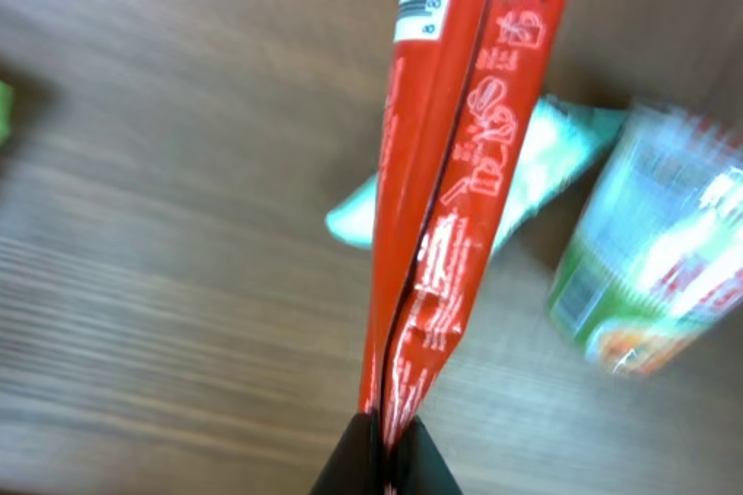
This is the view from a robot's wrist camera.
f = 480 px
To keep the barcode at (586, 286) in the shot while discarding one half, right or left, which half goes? left
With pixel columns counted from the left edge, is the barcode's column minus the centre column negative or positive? positive
